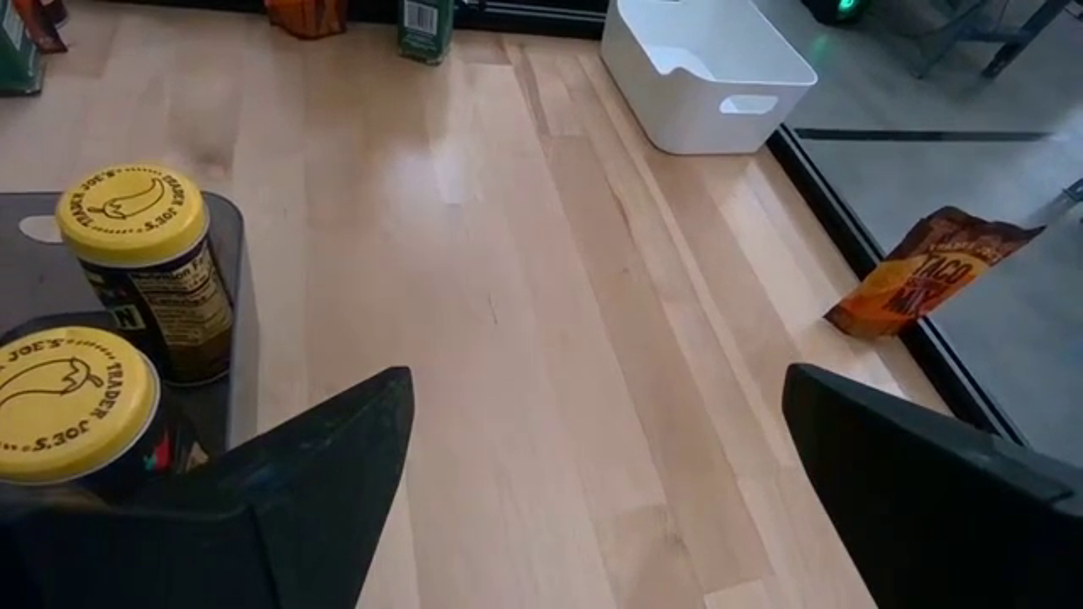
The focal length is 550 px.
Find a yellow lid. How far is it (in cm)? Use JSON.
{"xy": [76, 374], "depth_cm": 17.1}
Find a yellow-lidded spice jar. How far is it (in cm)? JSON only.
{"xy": [132, 219], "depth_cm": 20.8}
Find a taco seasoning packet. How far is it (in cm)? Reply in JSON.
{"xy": [953, 246], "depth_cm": 34.8}
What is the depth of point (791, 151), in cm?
52.5
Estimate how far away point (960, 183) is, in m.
2.37
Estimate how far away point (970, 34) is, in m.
3.10
